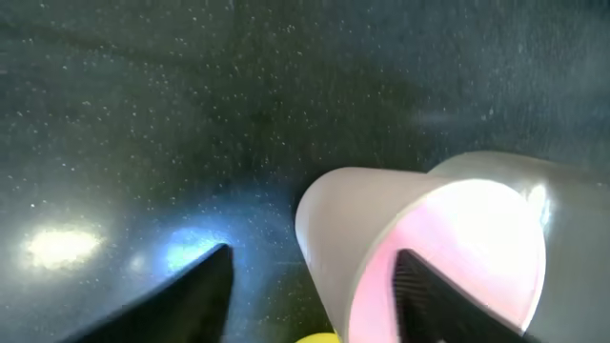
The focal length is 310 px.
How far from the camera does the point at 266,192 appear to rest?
0.165 metres

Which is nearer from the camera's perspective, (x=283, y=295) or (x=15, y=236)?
(x=283, y=295)

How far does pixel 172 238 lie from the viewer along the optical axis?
15.1 centimetres

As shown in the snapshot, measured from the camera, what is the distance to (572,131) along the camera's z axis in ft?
0.806

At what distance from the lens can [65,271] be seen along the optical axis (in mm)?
137

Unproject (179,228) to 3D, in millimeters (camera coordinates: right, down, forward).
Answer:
(-59, 28, 152)

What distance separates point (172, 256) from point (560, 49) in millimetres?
298

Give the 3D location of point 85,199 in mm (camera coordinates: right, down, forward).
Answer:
(-95, 12, 136)

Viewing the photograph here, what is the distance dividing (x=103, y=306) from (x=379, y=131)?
170 mm

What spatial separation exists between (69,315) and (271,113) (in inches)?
5.27

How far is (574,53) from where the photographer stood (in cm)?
23.2

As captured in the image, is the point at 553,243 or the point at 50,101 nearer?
the point at 50,101

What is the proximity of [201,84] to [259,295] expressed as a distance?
0.116 meters

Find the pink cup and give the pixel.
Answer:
(429, 249)

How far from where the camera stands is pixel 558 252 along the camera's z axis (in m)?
0.262

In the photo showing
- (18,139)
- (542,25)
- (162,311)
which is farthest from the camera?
(542,25)

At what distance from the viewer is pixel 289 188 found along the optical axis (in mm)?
169

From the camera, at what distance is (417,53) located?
0.608ft
